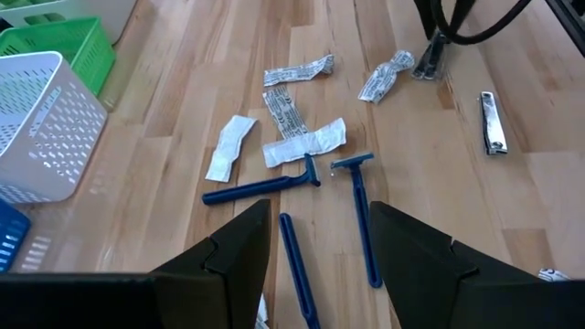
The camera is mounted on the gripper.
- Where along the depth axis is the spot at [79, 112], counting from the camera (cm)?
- 32.4 centimeters.
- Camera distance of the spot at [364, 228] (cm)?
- 24.6 centimeters from the camera.
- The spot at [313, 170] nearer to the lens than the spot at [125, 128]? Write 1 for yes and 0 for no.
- 1
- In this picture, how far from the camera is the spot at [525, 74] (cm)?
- 30.8 centimeters or so.
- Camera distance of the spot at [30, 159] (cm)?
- That's 26.7 centimeters.
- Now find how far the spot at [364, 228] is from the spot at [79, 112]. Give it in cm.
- ~32.6 centimeters
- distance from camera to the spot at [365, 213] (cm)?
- The depth is 25.3 centimeters.
